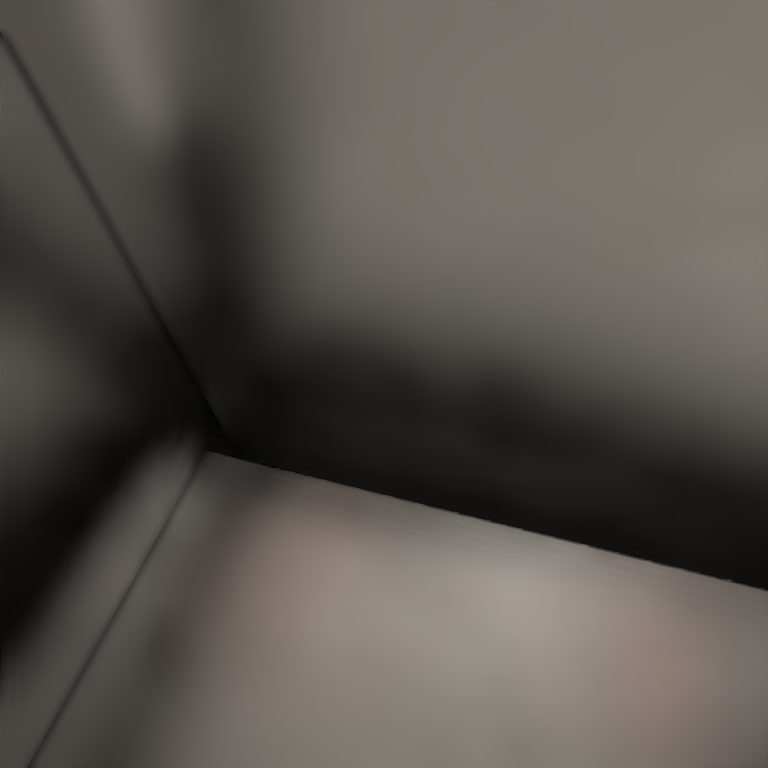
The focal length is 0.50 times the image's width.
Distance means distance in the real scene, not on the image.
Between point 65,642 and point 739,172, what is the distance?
38.5 cm

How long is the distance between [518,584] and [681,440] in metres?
0.150

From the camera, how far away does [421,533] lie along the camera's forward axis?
0.314m

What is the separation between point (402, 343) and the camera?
0.727 ft

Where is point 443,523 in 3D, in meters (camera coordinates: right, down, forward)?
(0.047, 0.111, 0.319)

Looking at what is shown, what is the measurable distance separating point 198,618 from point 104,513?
97 millimetres

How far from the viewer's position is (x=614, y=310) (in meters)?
0.174

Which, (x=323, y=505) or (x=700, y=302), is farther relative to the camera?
(x=323, y=505)

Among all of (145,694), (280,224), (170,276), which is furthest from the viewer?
(145,694)

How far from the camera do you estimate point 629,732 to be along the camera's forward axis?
248mm

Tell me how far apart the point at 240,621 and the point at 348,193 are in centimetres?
27.7

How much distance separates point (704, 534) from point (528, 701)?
0.188 meters

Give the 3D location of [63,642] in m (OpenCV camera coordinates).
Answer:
(-0.187, 0.151, 0.234)

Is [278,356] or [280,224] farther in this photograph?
[278,356]

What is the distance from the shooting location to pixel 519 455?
0.934ft

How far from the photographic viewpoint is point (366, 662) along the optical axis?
0.263 m

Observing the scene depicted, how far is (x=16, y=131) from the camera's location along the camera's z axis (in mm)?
154

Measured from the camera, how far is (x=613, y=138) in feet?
0.411

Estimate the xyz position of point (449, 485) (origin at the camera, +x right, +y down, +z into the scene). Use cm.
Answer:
(5.7, 8.9, 35.1)

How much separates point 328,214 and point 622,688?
0.336 meters

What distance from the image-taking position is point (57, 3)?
0.433 ft

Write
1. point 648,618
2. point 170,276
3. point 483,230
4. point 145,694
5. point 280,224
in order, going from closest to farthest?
1. point 483,230
2. point 280,224
3. point 170,276
4. point 145,694
5. point 648,618

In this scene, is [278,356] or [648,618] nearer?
[278,356]
